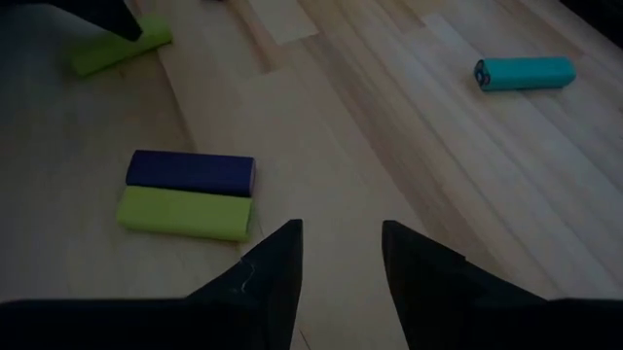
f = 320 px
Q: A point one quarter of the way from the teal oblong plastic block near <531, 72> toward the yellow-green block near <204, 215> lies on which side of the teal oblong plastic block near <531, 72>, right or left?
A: Left
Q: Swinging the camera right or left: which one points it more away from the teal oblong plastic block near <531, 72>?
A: Left
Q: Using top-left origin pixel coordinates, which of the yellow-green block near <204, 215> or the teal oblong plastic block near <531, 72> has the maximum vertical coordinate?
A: The yellow-green block
